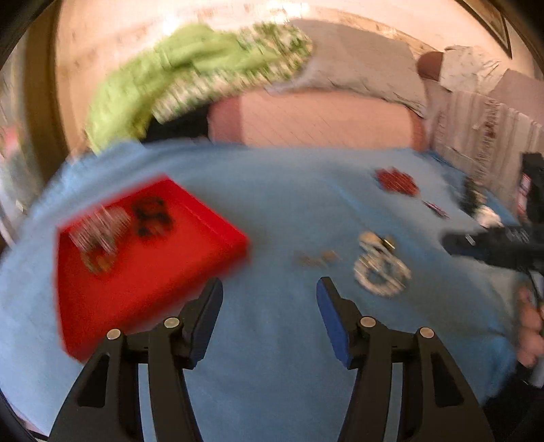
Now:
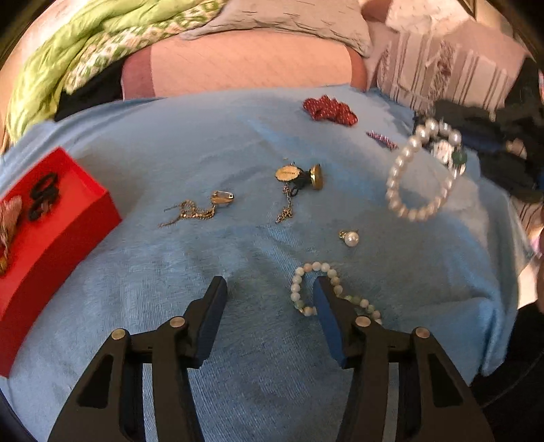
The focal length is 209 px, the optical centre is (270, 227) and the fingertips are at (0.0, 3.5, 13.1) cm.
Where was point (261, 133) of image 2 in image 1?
[345, 198]
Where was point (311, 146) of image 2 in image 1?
[384, 215]
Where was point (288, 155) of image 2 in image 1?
[367, 221]
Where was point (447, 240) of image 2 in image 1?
[474, 291]
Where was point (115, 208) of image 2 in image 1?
[245, 250]
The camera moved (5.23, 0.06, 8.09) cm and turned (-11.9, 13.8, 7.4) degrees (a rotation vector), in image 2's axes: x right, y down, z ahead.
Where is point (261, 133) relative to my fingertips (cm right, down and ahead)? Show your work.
Same point in image 1: (345, 198)
Lens distortion: too large to triangulate
Depth ≈ 27.1 cm
Right of the camera ≈ -1.2 cm
Down from the camera ≈ -13.1 cm
From the fingertips = (right, down, depth) - fingertips = (-1.2, -13.1, 27.1) - (0.0, 3.5, 13.1) = (-1.2, -16.6, 14.0) cm
Is that point where the fingertips would close? no
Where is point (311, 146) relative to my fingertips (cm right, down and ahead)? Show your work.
Same point in image 1: (384, 215)
Lens distortion: too large to triangulate
Depth ≈ 25.7 cm
Right of the camera ≈ 5.4 cm
Down from the camera ≈ -10.5 cm
From the fingertips = (right, down, depth) - fingertips = (5.4, -10.5, 25.7) - (0.0, 3.5, 13.1) = (5.4, -14.0, 12.6) cm
Is that point where the fingertips would close? no
